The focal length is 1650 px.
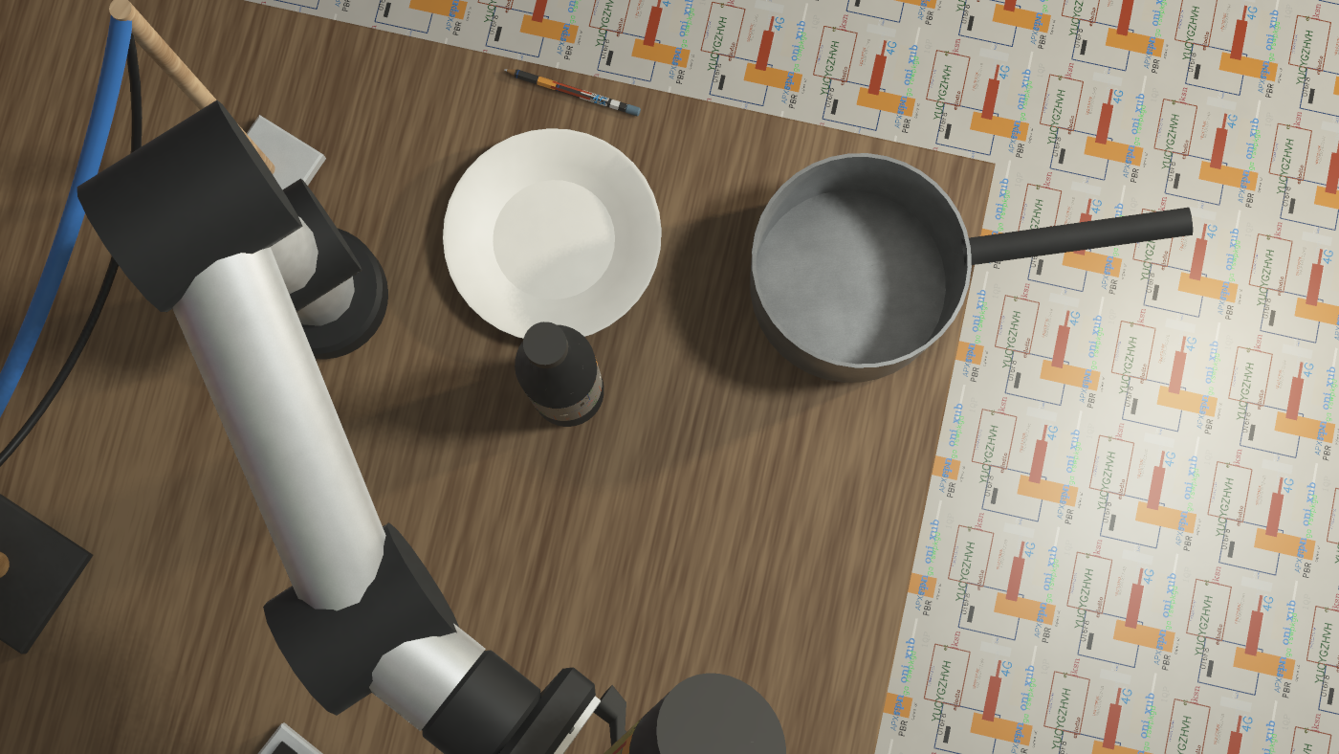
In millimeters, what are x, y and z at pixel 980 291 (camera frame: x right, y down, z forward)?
(429, -118, 2275)

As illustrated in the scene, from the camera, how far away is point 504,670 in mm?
991

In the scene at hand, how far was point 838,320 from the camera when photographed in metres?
1.362

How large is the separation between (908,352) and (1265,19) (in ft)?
4.147

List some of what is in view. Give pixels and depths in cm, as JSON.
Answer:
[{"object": "pencil", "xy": [574, 92], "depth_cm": 138.9}, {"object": "bottle", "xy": [559, 374], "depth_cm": 117.7}]

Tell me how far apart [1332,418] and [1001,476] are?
0.459 m

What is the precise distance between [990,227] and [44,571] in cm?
139.9

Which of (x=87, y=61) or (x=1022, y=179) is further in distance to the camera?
(x=1022, y=179)

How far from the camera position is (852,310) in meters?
1.363

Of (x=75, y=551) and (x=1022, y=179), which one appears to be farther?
(x=1022, y=179)

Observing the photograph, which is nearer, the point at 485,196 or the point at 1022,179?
the point at 485,196

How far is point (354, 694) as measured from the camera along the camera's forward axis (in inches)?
38.59

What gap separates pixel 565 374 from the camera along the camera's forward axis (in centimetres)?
118.4

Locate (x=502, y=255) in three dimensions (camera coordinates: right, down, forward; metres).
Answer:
(-0.139, -0.101, 1.372)

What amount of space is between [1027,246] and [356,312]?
1.755ft

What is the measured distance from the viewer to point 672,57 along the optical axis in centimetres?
232.8

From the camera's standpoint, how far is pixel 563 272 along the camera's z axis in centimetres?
136.9

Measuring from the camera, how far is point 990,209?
2292mm
